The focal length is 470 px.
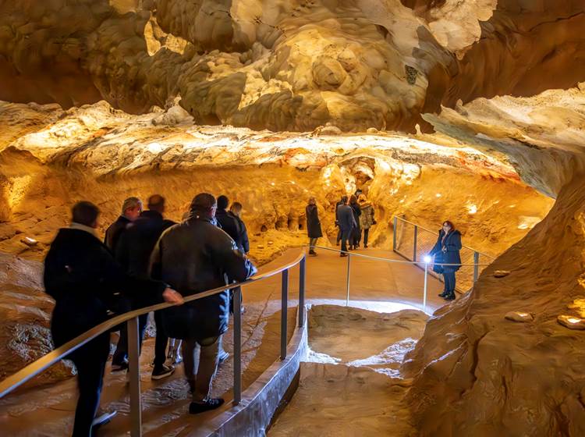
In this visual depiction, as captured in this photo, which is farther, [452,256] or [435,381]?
[452,256]

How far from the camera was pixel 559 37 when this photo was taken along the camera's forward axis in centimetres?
371

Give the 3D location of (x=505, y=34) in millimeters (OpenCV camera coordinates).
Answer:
(1826, -1572, 4035)

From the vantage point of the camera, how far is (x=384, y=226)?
1403 cm

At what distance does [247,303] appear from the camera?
6090 millimetres

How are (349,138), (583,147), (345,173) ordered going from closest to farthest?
(583,147) → (349,138) → (345,173)

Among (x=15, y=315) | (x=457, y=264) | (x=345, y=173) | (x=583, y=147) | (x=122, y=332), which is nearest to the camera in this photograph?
(x=122, y=332)

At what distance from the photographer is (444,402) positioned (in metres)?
3.30

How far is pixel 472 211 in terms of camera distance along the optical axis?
12844 mm

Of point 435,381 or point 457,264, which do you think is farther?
point 457,264

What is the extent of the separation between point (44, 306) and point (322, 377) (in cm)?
295

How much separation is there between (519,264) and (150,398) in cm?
380

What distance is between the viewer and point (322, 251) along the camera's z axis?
1137cm

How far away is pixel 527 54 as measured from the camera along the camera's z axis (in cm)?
400

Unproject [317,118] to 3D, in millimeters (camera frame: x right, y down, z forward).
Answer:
(296, -1209, 5688)

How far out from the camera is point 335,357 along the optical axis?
17.7 ft

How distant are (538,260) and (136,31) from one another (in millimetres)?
5312

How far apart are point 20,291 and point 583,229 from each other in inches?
235

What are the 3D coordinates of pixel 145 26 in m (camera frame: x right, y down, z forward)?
(-1.83, -2.38, 5.87)

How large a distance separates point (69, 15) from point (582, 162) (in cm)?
615

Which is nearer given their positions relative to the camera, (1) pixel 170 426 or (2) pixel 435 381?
(1) pixel 170 426

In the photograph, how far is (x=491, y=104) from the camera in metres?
4.59

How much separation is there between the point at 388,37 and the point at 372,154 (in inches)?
333
